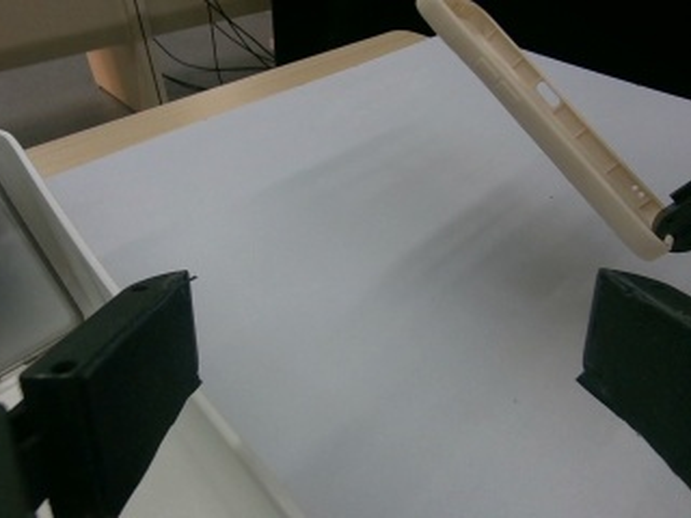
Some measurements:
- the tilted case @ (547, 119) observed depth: 211 millimetres.
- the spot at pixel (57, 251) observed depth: 248 millimetres.
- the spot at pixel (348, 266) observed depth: 298 millimetres.
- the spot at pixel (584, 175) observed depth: 210 millimetres.
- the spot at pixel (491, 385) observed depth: 238 millimetres.
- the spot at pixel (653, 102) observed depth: 475 millimetres.
